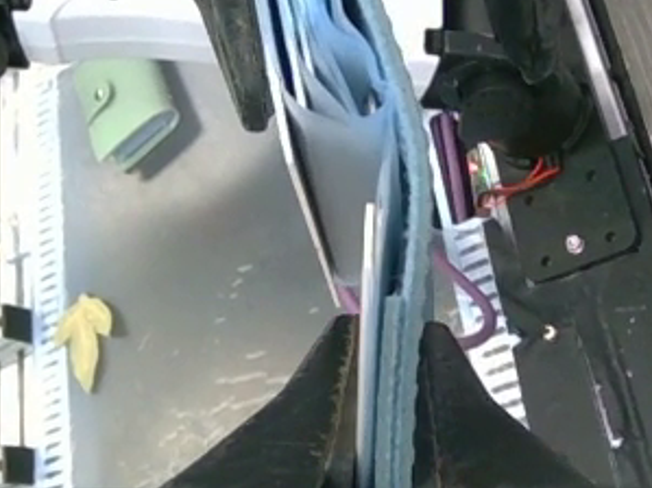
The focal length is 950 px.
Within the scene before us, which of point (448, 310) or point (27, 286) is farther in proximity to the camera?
point (27, 286)

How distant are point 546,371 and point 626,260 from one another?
7.7 cm

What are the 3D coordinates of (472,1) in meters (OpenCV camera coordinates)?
(0.072, -0.119, 0.456)

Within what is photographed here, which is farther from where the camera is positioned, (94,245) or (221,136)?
(94,245)

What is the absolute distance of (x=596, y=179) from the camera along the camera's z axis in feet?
1.748

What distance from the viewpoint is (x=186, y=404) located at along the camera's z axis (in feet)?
2.208

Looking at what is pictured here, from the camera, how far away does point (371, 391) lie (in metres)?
0.106

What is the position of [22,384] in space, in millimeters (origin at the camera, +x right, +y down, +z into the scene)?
(-241, 112, 779)

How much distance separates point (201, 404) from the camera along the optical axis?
66.6 centimetres

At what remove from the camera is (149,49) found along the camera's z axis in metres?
0.450

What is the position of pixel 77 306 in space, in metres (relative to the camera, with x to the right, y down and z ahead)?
(-0.193, 0.048, 0.760)

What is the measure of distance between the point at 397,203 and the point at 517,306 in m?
0.469

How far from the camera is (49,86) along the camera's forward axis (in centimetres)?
86.8

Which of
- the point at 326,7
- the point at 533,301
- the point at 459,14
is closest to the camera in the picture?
the point at 326,7

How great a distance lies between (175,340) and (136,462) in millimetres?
90

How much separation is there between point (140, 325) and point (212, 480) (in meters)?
0.655

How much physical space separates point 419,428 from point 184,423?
59.1 centimetres

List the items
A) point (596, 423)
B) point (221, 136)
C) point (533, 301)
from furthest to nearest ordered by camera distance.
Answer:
point (221, 136) > point (533, 301) > point (596, 423)

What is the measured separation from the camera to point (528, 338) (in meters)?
0.535

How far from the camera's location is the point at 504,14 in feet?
0.505

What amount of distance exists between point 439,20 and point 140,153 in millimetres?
377

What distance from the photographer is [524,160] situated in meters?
0.549
